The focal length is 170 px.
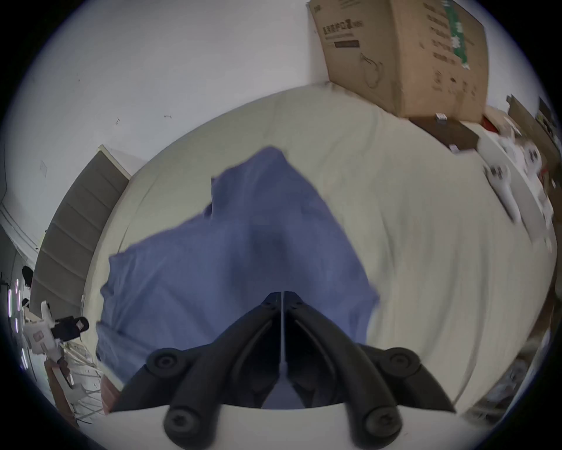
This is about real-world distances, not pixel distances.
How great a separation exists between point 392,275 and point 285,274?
0.127 m

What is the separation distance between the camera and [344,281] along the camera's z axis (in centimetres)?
16.9

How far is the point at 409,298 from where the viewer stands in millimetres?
136

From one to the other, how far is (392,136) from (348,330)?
370mm

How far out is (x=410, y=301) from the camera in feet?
0.438

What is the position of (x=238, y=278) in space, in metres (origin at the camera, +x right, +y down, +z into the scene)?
(-0.053, 0.066, 0.197)

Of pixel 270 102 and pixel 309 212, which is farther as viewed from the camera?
pixel 270 102

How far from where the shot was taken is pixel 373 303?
0.149m

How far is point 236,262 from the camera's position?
209 mm

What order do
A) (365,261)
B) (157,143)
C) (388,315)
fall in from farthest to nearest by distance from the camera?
(157,143) > (365,261) > (388,315)

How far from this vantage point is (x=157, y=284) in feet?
0.794

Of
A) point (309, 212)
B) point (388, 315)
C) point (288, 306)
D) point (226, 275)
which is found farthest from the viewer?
point (309, 212)

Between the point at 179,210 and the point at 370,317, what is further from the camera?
the point at 179,210

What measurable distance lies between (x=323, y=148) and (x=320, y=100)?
34.2cm

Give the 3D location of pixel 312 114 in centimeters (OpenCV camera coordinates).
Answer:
(9.3, -32.3, 41.1)

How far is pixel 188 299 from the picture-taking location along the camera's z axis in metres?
0.205

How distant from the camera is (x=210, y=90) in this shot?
2.078 ft

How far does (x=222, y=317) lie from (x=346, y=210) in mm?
215

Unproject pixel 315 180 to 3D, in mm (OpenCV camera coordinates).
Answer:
(56, -75, 264)

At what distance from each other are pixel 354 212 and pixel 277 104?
0.582 metres

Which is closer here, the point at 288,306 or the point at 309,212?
the point at 288,306

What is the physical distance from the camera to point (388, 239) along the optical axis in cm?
17.9

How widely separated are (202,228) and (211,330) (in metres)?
0.167
